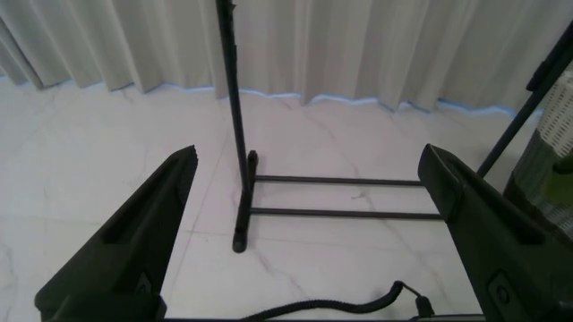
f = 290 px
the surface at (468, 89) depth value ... 132.1 cm.
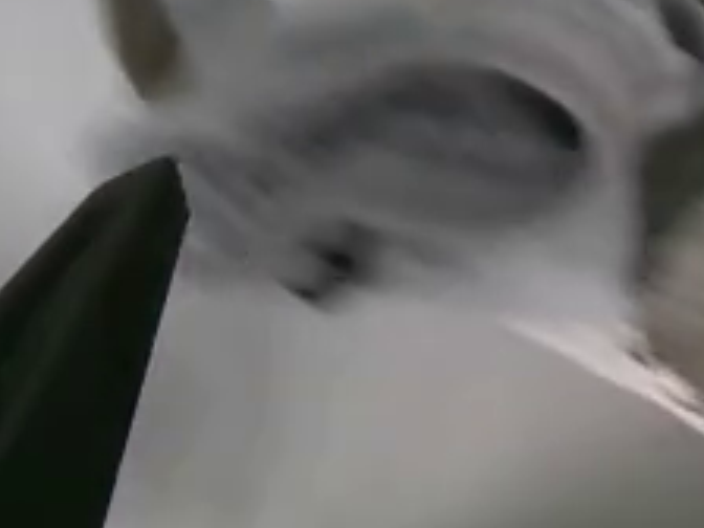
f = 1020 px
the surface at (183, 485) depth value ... 73.8 cm.
